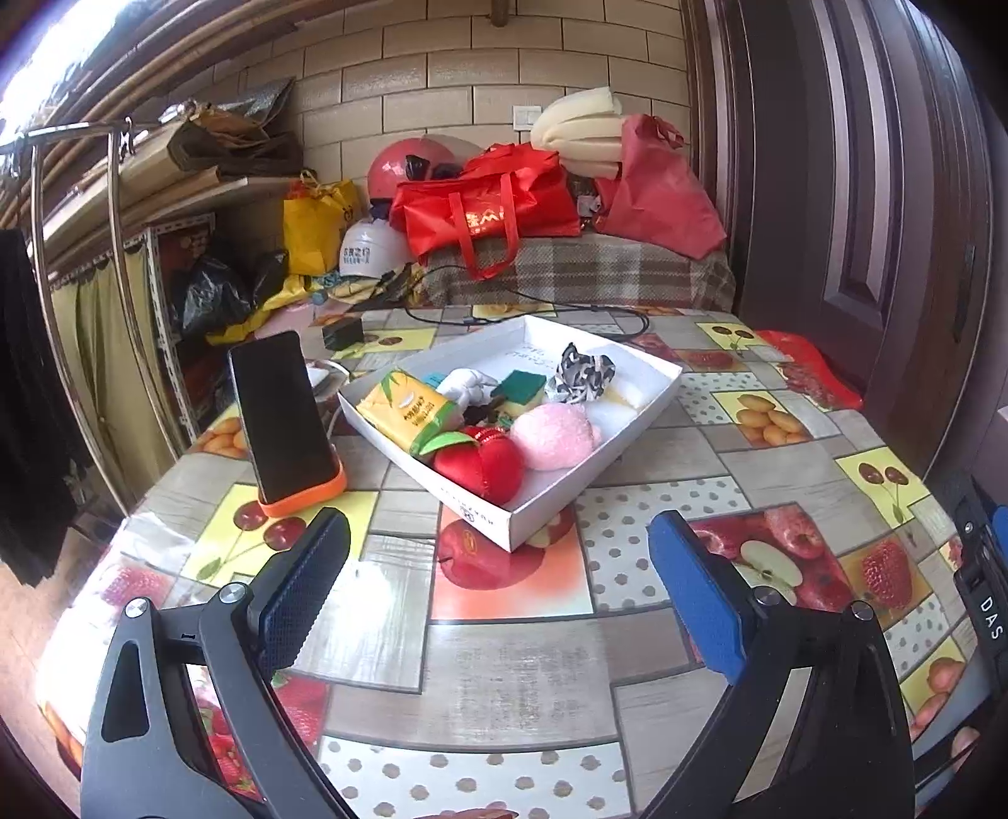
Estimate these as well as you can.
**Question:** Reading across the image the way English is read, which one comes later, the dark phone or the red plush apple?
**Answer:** the red plush apple

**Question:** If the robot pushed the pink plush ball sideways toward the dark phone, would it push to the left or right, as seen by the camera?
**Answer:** left

